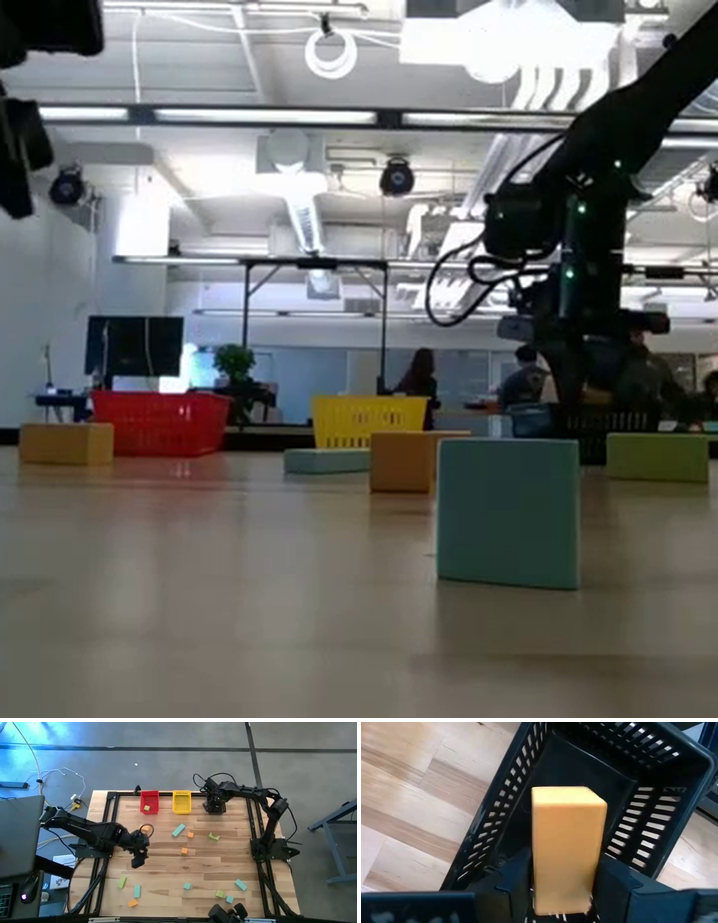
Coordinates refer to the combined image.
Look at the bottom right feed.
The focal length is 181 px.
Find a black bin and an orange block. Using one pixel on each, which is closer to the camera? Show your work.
Black bin: pixel (651, 783), depth ≈ 13.8 cm
Orange block: pixel (566, 847), depth ≈ 7.8 cm
Depths: 7.8 < 13.8
Closer to the camera: orange block
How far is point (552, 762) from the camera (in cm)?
14.7
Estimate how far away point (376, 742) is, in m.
0.13
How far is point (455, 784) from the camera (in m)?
0.14
